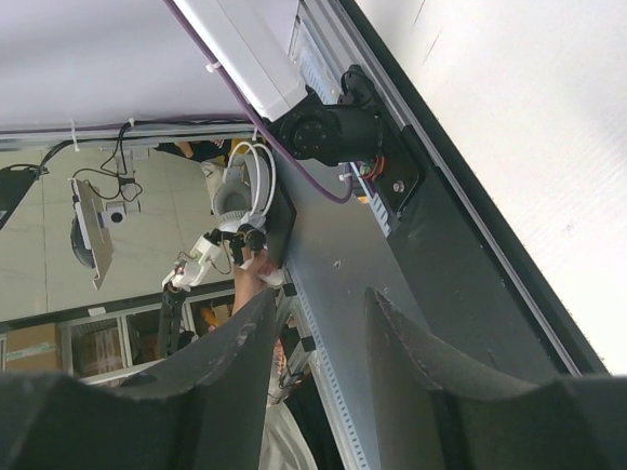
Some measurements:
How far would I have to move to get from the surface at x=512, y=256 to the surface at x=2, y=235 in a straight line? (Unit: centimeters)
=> 301.3
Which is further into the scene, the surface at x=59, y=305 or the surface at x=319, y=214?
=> surface at x=59, y=305
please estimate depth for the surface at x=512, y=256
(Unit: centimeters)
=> 36.2
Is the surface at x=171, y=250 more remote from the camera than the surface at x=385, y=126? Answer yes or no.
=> Yes.
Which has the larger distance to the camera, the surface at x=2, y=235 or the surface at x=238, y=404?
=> surface at x=2, y=235
